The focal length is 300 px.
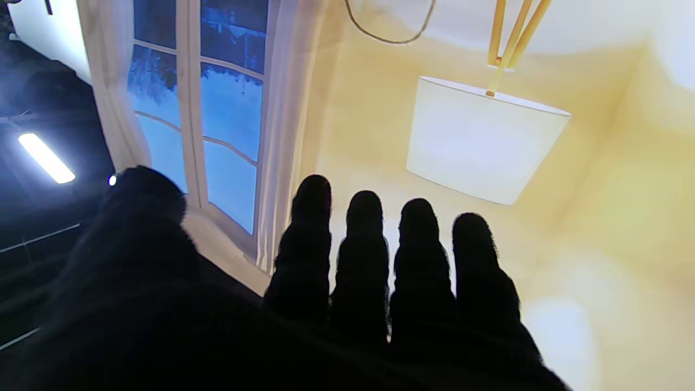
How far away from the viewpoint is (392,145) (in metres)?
0.559

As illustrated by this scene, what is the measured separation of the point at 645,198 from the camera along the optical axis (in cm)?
41.2

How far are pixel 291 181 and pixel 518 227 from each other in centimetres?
46.6

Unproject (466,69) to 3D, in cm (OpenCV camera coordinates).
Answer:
(18.6, -19.4, 47.5)

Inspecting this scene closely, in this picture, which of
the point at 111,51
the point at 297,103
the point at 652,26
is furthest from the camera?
the point at 111,51

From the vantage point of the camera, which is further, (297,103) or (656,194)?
(297,103)

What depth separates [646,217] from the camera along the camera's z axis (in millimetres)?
414

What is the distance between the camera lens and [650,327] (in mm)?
433

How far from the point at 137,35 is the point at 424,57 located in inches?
31.75

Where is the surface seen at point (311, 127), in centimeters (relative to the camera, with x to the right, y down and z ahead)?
(-8.1, -13.4, 62.3)

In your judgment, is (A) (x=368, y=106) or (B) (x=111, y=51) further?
(B) (x=111, y=51)

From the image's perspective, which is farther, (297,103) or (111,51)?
(111,51)

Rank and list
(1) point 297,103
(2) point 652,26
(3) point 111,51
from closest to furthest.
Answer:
1. (2) point 652,26
2. (1) point 297,103
3. (3) point 111,51

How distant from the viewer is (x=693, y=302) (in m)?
0.406

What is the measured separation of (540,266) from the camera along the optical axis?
492 mm

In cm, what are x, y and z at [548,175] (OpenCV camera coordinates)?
(31.1, -2.5, 46.4)

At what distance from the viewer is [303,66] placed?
0.581 meters

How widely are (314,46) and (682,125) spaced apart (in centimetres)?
57.0

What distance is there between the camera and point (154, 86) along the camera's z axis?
82.7cm

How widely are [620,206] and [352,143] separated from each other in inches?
17.26

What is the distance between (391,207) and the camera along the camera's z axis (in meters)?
0.595

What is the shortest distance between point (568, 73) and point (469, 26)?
160 millimetres

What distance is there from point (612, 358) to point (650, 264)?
0.540ft
